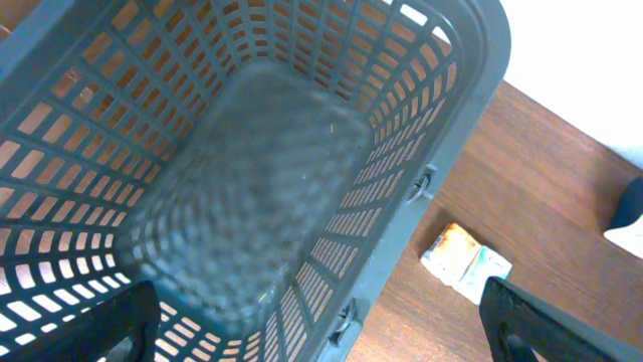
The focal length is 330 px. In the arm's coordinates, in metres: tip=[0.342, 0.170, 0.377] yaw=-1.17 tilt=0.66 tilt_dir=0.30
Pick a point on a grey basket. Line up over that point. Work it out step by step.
Grey basket: pixel (252, 181)
Where the gripper would land: (300, 258)
Error right in the image ≈ -0.071 m
Error up in the image ≈ 0.107 m
Image right, in the arm's axes = (cos(yaw), sin(yaw)) = (cos(-1.17), sin(-1.17)) = (0.390, -0.921)
Image up, in the arm's axes = (-sin(yaw), cos(yaw)) = (0.921, 0.390)
Move = error right × image right + error up × image up = -0.071 × (0.390, -0.921) + 0.107 × (0.921, 0.390) = (0.071, 0.107) m
Goal = tip + move = (0.342, 0.170) + (0.071, 0.107) = (0.413, 0.277) m
Distance to move = √(0.071² + 0.107²) = 0.128 m
Lined up before moving (within 0.02 m)? 0.128 ≥ 0.02, so no
